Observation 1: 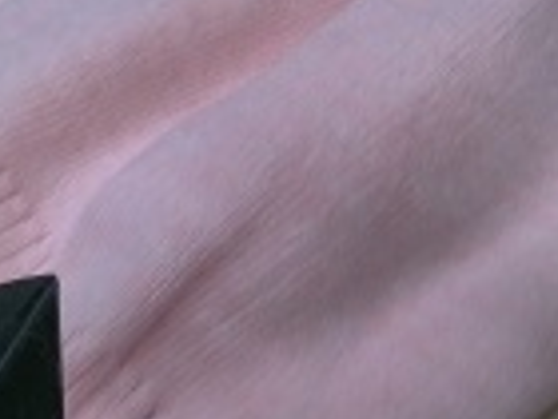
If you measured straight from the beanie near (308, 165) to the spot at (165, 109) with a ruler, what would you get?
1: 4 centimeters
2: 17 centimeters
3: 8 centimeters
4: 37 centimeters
1
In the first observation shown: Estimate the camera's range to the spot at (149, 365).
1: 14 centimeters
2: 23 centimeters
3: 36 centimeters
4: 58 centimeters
1
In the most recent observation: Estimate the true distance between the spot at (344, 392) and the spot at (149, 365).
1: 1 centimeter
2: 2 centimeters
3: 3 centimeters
3
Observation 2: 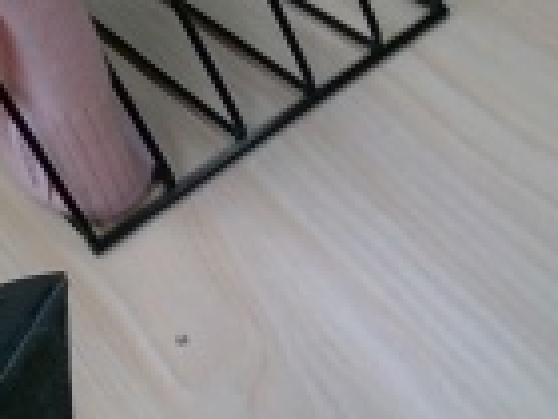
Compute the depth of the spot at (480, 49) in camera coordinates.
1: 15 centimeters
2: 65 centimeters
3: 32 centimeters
3
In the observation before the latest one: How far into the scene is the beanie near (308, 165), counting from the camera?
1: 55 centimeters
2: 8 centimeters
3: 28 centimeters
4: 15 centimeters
4
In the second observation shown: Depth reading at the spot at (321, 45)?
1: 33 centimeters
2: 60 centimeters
1
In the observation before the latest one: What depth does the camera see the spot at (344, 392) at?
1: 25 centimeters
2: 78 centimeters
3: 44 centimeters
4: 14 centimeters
4
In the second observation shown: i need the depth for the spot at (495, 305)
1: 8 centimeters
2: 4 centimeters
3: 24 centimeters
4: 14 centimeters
3
